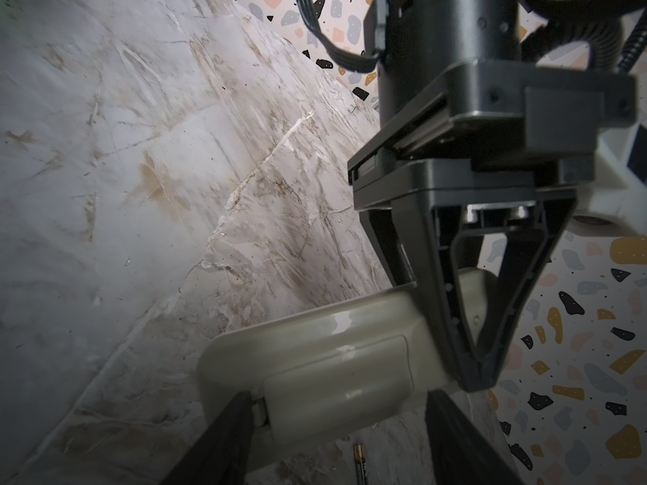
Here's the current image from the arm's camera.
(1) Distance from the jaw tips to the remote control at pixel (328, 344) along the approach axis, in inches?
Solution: Around 0.6 in
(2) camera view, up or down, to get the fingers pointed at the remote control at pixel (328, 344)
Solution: Up
